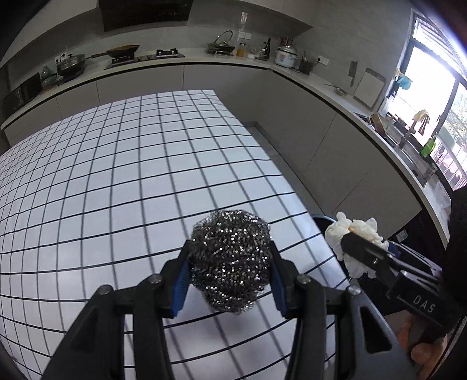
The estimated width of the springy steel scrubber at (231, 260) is 4.4 cm.
